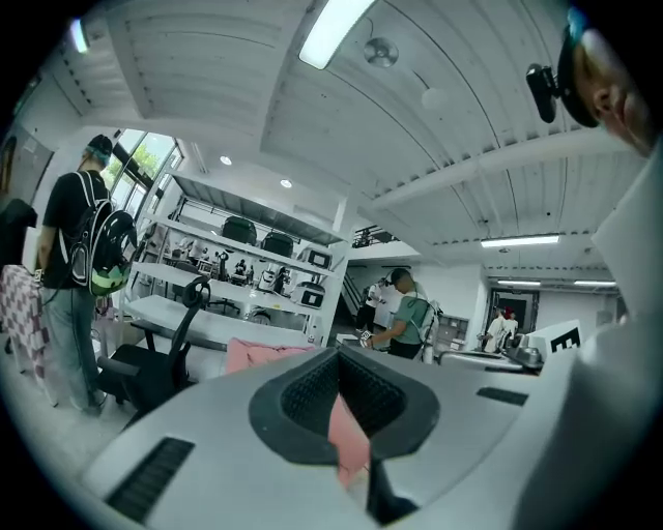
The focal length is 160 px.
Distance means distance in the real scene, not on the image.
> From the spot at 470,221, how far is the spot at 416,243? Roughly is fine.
About 4 feet.
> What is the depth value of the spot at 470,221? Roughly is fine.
About 6 feet.
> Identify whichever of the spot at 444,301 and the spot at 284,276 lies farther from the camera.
The spot at 284,276.
